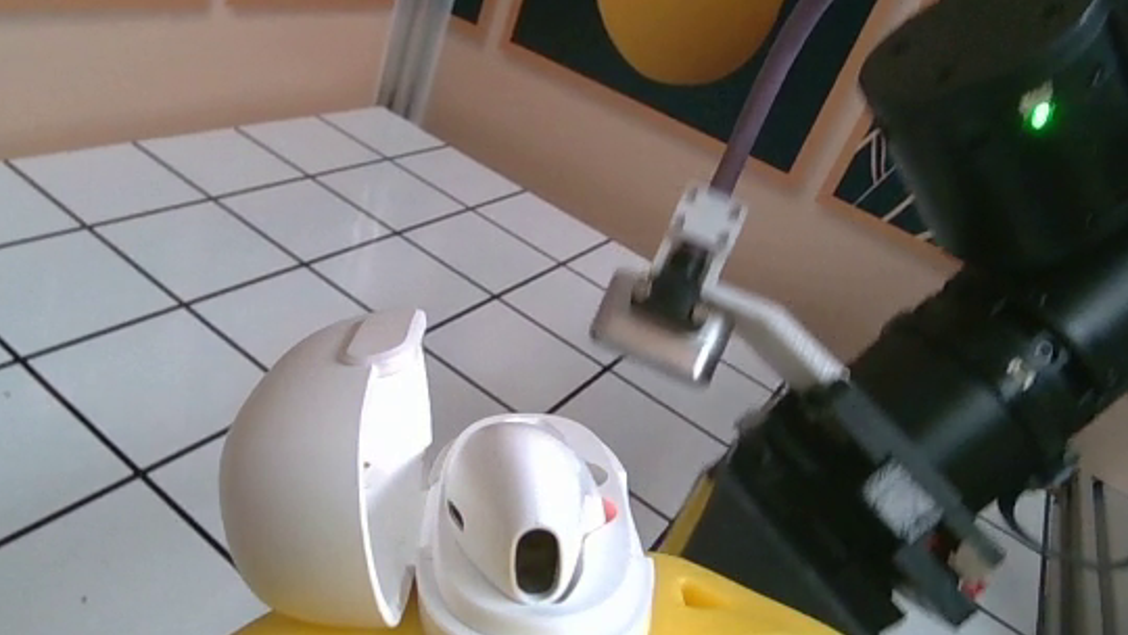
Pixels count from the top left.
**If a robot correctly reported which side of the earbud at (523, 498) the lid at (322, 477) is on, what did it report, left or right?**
left

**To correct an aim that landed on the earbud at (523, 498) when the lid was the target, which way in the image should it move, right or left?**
left

